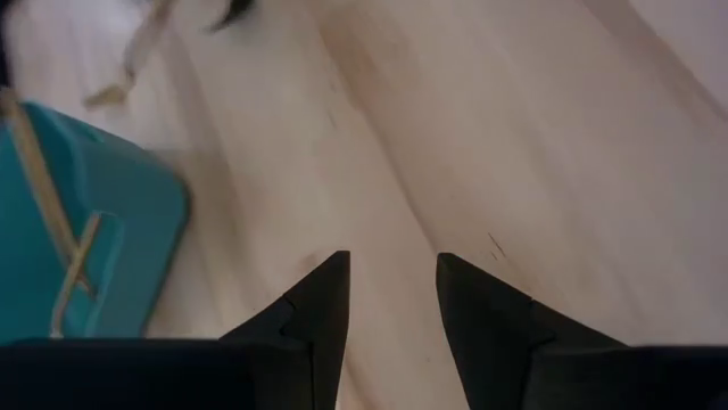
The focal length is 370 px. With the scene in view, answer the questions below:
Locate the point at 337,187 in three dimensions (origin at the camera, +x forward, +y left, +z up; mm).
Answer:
(232, 18, 13)

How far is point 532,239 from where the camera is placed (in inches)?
7.08

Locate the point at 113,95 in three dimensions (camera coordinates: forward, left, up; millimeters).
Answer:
(352, 244, 110)

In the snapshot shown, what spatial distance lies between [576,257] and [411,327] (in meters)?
0.09

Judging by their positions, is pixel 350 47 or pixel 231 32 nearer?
pixel 350 47

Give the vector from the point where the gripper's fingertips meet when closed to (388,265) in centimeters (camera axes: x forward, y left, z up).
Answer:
(10.2, -0.3, -1.4)

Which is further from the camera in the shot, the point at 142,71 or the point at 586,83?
the point at 142,71

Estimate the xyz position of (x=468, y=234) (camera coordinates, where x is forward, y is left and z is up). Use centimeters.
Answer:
(19.4, -5.3, -1.3)

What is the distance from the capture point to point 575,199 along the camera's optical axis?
174mm

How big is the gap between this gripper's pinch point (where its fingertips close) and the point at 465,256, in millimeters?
94

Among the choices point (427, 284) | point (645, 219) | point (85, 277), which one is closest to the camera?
point (645, 219)

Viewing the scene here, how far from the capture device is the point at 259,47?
276mm

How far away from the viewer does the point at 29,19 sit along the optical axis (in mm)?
458

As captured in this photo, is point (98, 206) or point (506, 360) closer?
point (506, 360)

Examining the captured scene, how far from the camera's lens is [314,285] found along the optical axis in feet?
0.27

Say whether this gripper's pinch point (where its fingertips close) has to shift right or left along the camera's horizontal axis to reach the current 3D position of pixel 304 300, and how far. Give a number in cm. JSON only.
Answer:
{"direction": "left", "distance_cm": 2.2}

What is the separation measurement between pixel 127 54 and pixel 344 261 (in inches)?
14.94

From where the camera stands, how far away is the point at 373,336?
21.1 cm

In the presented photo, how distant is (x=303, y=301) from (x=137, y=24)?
0.40 meters

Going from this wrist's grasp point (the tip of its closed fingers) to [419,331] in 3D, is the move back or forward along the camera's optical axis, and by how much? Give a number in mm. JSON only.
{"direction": "forward", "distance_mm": 90}

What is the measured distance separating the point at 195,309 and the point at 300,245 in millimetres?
107

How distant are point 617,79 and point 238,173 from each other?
0.778ft

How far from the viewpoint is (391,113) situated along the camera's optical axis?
0.22 m

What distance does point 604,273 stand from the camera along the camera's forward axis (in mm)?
165

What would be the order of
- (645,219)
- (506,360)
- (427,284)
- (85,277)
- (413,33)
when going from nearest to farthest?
(506,360) < (645,219) < (427,284) < (413,33) < (85,277)

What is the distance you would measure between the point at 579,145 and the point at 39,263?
43.0 cm

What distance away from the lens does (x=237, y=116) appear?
0.28 metres
